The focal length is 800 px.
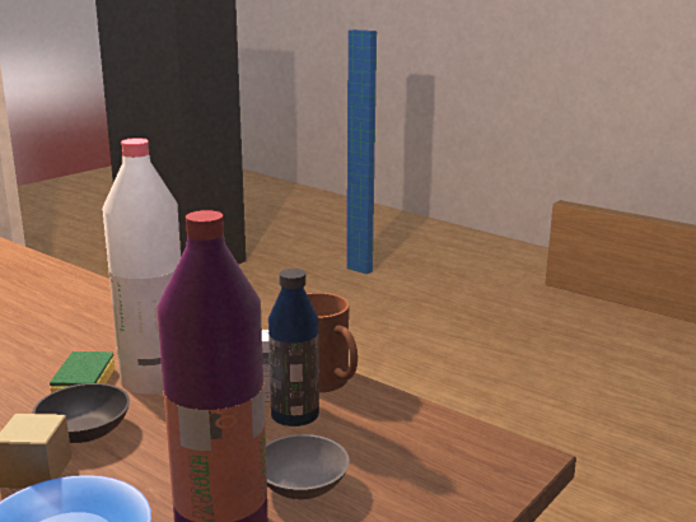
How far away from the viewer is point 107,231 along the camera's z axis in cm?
94.7

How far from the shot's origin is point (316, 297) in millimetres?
1048

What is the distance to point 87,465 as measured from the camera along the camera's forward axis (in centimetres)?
85.9

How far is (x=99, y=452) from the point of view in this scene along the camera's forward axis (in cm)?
88.2

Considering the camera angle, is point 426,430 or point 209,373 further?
point 426,430

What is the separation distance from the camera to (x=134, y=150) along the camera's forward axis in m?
0.927

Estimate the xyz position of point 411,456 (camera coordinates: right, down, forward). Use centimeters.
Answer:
(6.9, 21.4, 88.1)

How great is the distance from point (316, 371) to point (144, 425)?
21.1cm

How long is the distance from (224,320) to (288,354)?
0.869 feet

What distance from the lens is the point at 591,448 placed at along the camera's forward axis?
256.6 cm

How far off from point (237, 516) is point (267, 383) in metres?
0.278

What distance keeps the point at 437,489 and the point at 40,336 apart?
2.110ft

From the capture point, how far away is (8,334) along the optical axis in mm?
1164

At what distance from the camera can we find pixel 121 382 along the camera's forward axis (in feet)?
3.348

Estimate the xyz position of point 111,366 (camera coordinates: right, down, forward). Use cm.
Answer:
(-31.0, 13.7, 104.7)

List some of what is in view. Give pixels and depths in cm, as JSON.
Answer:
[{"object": "bottle", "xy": [294, 353], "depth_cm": 90.3}, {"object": "bowl", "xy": [87, 409], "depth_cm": 95.2}]
